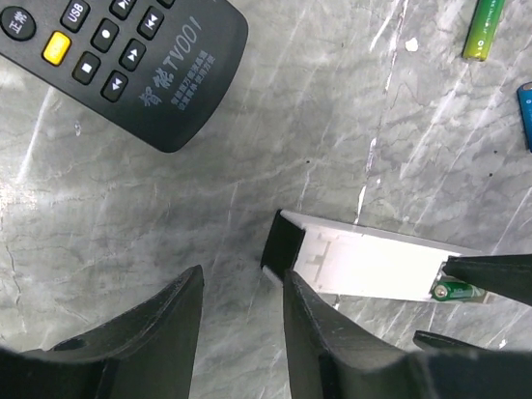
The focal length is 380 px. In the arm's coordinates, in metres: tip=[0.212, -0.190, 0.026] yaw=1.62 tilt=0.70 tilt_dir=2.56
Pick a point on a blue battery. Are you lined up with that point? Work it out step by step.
Blue battery: pixel (530, 94)
Spot straight below the gripper: (226, 260)
Offset right in the picture ≈ 0.168 m
Offset up in the picture ≈ 0.071 m
Picture right, in the arm's axes = (cos(yaw), sin(yaw)) = (cos(1.62), sin(1.62)) = (-0.049, 0.999)
Picture up, in the arm's axes = (-sin(yaw), cos(yaw)) = (-0.999, -0.049)
Move = offset right × picture right + offset up × picture up = 0.168 × (-0.049, 0.999) + 0.071 × (-0.999, -0.049) = (-0.079, 0.164) m
New position = tip + move = (0.212, -0.190) + (-0.079, 0.164) = (0.133, -0.026) m
Distance to move = √((-0.079)² + 0.164²) = 0.182 m
Lined up (within 0.02 m)? 0.182 ≥ 0.02, so no
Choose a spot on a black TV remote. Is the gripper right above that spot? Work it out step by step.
Black TV remote: pixel (153, 63)
Spot straight below the gripper: (226, 260)
Offset right in the picture ≈ -0.030 m
Offset up in the picture ≈ 0.076 m
Picture right, in the arm's axes = (cos(yaw), sin(yaw)) = (cos(1.62), sin(1.62)) = (-0.049, 0.999)
Picture up, in the arm's axes = (-sin(yaw), cos(yaw)) = (-0.999, -0.049)
Move = offset right × picture right + offset up × picture up = -0.030 × (-0.049, 0.999) + 0.076 × (-0.999, -0.049) = (-0.074, -0.034) m
New position = tip + move = (0.212, -0.190) + (-0.074, -0.034) = (0.138, -0.224) m
Distance to move = √((-0.074)² + (-0.034)²) = 0.081 m
Lined up (within 0.02 m)? 0.081 ≥ 0.02, so no
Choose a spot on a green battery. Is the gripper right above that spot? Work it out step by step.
Green battery: pixel (481, 43)
Spot straight below the gripper: (226, 260)
Offset right in the picture ≈ 0.121 m
Offset up in the picture ≈ 0.092 m
Picture right, in the arm's axes = (cos(yaw), sin(yaw)) = (cos(1.62), sin(1.62)) = (-0.049, 0.999)
Picture up, in the arm's axes = (-sin(yaw), cos(yaw)) = (-0.999, -0.049)
Move = offset right × picture right + offset up × picture up = 0.121 × (-0.049, 0.999) + 0.092 × (-0.999, -0.049) = (-0.098, 0.116) m
New position = tip + move = (0.212, -0.190) + (-0.098, 0.116) = (0.114, -0.074) m
Distance to move = √((-0.098)² + 0.116²) = 0.152 m
Lined up (within 0.02 m)? 0.152 ≥ 0.02, so no
